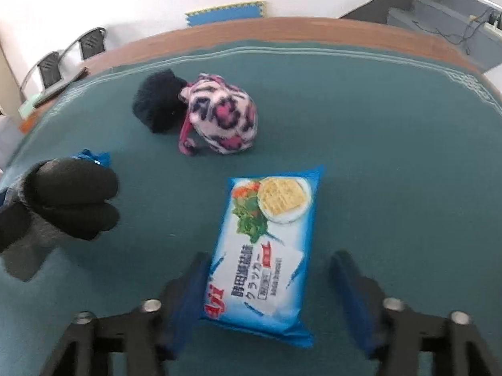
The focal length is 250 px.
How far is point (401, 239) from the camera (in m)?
0.127
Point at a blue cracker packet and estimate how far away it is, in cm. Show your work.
Position in the image: (261, 255)
Opposite edges: (214, 252), (308, 257)
Span in the image = sqrt((308 - 214)**2 + (257 - 252)**2) = 94 px
True span ~ 4.2 cm
Depth = focal length * true span / span in the image = 250 * 4.2 / 94 = 11.2 cm
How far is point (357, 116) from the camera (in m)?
0.195
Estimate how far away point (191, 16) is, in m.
1.386
